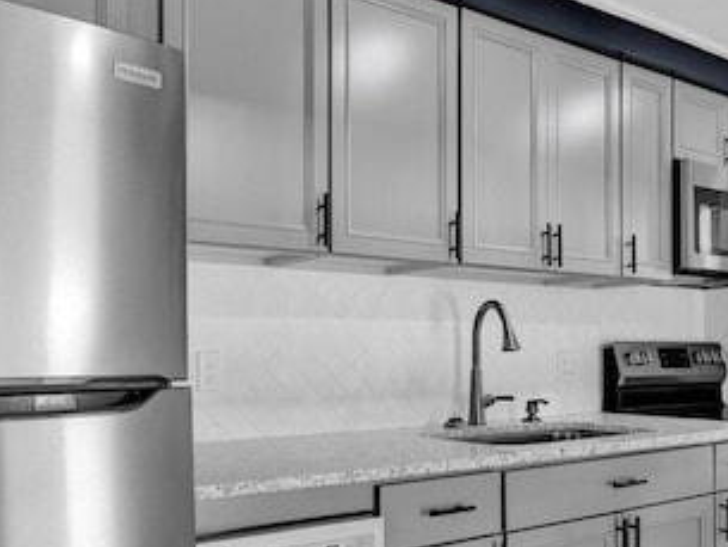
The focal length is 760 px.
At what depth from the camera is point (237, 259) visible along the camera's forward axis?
211cm

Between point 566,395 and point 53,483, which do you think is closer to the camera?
point 53,483

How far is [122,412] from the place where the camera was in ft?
3.61

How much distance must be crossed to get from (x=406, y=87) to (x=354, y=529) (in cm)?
125

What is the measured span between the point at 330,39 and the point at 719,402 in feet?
8.42

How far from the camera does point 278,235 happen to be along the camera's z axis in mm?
1897

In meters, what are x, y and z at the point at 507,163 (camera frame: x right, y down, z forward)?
(0.43, -0.33, 2.47)

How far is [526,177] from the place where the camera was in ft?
8.29

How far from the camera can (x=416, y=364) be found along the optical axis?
8.39 feet

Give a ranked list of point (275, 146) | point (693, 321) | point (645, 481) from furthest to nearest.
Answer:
1. point (693, 321)
2. point (645, 481)
3. point (275, 146)

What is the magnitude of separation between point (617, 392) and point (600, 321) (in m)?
0.30

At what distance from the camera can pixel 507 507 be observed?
1.91 meters

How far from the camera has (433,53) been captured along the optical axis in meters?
2.30

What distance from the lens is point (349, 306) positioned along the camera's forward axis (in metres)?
2.40

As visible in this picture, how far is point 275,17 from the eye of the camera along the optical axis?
1953 millimetres

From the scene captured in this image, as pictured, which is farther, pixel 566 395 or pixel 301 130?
pixel 566 395

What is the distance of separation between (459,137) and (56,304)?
1555 millimetres

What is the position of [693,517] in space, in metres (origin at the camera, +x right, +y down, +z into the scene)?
(1.02, 0.77, 2.44)

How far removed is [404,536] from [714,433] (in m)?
1.33

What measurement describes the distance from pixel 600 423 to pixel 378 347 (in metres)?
0.91

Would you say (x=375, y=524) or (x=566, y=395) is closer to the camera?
(x=375, y=524)

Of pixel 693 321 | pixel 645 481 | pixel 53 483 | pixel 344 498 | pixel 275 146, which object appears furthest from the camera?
pixel 693 321

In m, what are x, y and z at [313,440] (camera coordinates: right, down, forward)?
(-0.15, 0.48, 2.13)
